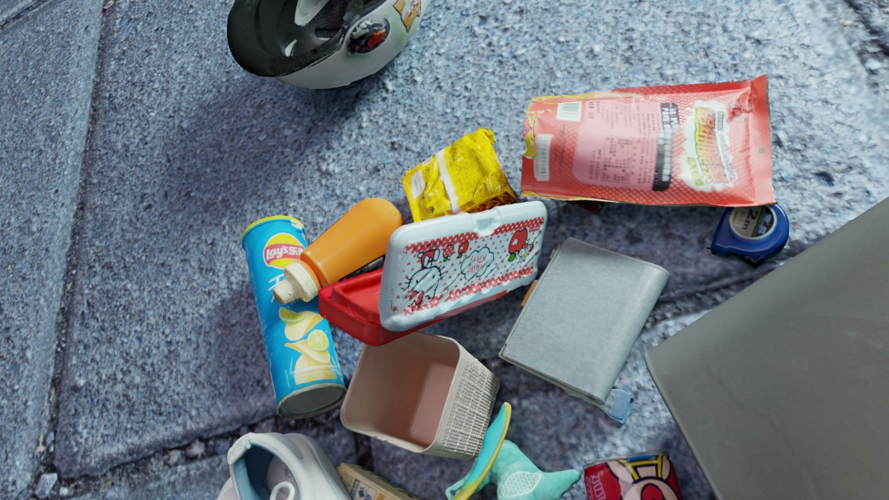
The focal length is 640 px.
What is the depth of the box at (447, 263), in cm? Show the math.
Edges: (320, 314), (546, 224)
True size parallel to the image plane ≈ 20.4 cm
Apparent size = √((546 - 320)² + (314 - 224)²) = 243 px
Distance = focal length × true size / apparent size = 640 × 20.4 / 243 = 53.7 cm
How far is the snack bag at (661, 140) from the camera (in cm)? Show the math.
Edges: (521, 158), (771, 143)
True size parallel to the image plane ≈ 21.8 cm
Apparent size = √((771 - 521)² + (158 - 143)²) = 250 px
Distance = focal length × true size / apparent size = 640 × 21.8 / 250 = 55.8 cm
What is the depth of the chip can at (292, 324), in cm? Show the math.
Edges: (273, 216), (315, 415)
True size parallel to the image plane ≈ 21.4 cm
Apparent size = √((315 - 273)² + (415 - 216)²) = 203 px
Distance = focal length × true size / apparent size = 640 × 21.4 / 203 = 67.5 cm
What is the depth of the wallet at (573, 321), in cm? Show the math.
Edges: (617, 253), (549, 382)
True size parallel to the image plane ≈ 12.6 cm
Apparent size = √((617 - 549)² + (382 - 253)²) = 146 px
Distance = focal length × true size / apparent size = 640 × 12.6 / 146 = 55.2 cm
